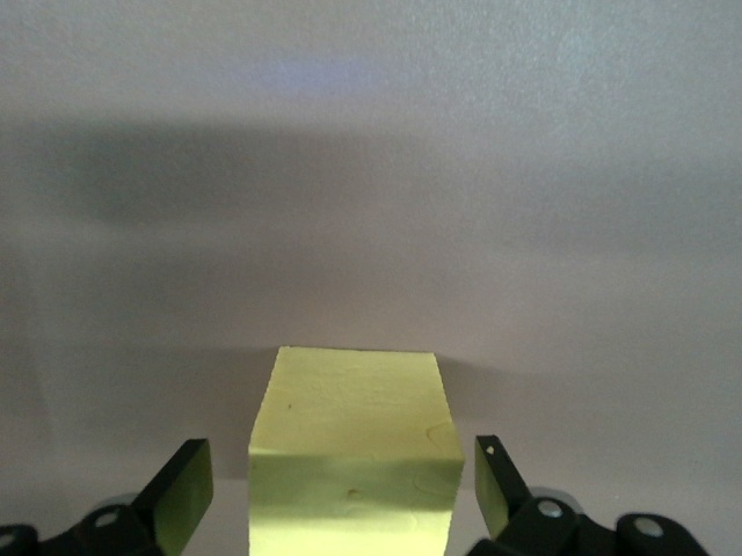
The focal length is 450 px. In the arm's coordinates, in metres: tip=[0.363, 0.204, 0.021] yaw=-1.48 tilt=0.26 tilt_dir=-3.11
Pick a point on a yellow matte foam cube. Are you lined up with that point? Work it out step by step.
Yellow matte foam cube: pixel (356, 458)
Going straight down, the gripper lands at: (344, 442)
Offset right in the image ~ 0.006 m
Offset up in the image ~ 0.021 m (measured parallel to the ground, though from here the point appears below the landing spot)
Image right, in the arm's axes = (cos(yaw), sin(yaw)) = (cos(-1.48), sin(-1.48)) = (0.091, -0.996)
Image up, in the arm's axes = (-sin(yaw), cos(yaw)) = (0.996, 0.091)
Move = offset right * image right + offset up * image up = 0.006 * (0.091, -0.996) + 0.021 * (0.996, 0.091) = (0.021, -0.004) m
Target = tip + move = (0.363, 0.204) + (0.021, -0.004) = (0.384, 0.200) m
Length of the move = sqrt(0.021**2 + (-0.004)**2) = 0.021 m
Lined up (within 0.02 m)? 0.021 >= 0.02, so no
